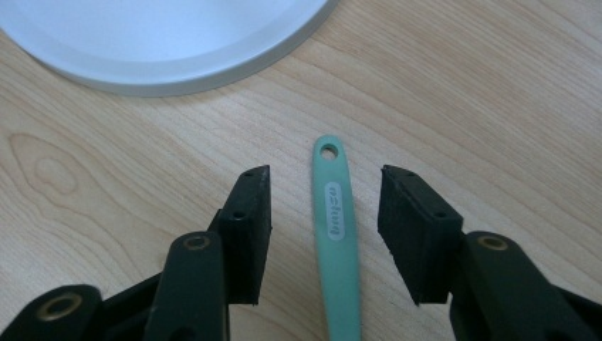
What distance is the point at x=514, y=154 from the camera at (mm)? Digits only. -> 143
If I'm looking through this camera, how far away is the point at x=252, y=323 (mm)? Digits only. -> 131
the point at x=284, y=103 or the point at x=239, y=318 nearer to camera -> point at x=239, y=318
Distance of the point at x=105, y=174 from the lens (mm)? Digits only. -> 146
